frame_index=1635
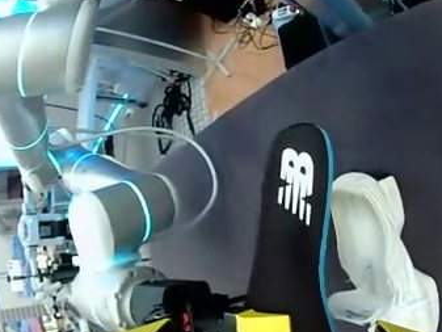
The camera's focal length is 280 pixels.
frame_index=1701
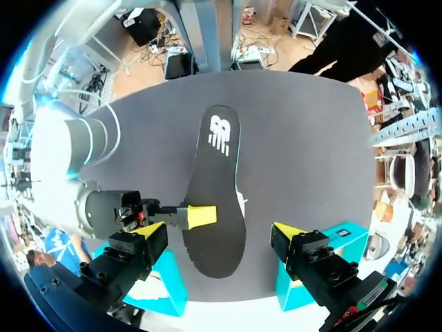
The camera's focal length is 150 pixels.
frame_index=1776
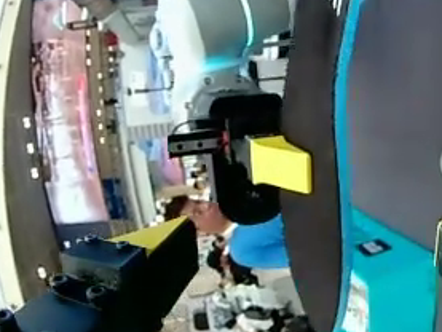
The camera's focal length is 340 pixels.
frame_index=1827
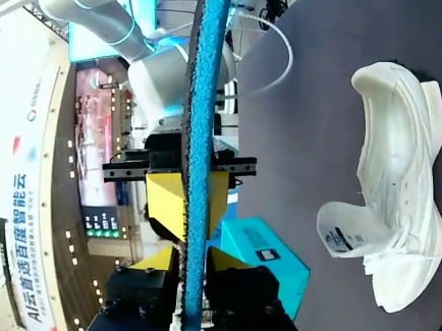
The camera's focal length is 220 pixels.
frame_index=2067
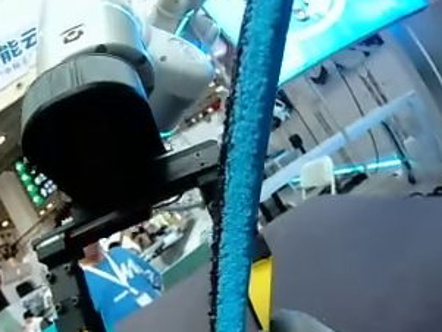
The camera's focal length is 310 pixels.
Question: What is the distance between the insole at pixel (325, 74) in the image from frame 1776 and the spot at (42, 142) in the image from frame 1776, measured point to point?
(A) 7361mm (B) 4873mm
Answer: (A)

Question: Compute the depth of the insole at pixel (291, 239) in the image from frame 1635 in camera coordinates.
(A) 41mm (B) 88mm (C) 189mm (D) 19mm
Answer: (C)

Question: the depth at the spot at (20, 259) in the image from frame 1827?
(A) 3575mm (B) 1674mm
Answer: (A)

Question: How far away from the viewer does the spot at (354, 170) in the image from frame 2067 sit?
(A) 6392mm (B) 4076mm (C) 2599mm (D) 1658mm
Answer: (B)

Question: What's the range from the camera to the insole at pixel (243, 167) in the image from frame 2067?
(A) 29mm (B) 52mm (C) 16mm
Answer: (B)

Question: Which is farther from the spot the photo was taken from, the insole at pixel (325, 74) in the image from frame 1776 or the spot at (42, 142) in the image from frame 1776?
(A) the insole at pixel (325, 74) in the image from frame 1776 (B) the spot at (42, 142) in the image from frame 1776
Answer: (B)

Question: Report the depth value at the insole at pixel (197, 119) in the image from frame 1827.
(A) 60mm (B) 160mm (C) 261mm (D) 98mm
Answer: (A)

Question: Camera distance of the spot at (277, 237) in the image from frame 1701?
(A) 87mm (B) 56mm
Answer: (A)

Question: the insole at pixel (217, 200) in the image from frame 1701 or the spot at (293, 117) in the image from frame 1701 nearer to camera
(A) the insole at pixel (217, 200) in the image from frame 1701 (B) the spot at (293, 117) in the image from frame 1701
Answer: (A)

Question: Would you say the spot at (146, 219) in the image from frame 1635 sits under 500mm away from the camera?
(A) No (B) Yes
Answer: (B)

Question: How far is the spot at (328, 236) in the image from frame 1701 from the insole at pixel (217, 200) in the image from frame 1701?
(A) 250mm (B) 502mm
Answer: (B)

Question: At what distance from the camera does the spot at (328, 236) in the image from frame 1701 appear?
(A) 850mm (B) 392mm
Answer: (B)

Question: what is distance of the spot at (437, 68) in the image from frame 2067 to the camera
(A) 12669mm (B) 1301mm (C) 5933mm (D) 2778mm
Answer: (B)

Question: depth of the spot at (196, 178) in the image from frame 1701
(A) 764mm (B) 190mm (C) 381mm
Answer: (B)

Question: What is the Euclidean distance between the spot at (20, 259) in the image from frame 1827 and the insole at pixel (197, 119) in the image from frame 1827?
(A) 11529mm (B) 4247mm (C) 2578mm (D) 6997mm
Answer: (D)

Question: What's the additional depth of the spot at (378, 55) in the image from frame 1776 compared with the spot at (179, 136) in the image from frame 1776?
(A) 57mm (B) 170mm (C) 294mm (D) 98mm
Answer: (C)

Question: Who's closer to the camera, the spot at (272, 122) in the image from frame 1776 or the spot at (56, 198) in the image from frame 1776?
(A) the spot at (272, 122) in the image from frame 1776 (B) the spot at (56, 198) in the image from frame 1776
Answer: (A)

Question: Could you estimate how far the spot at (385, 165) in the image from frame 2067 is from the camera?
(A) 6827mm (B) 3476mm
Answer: (B)

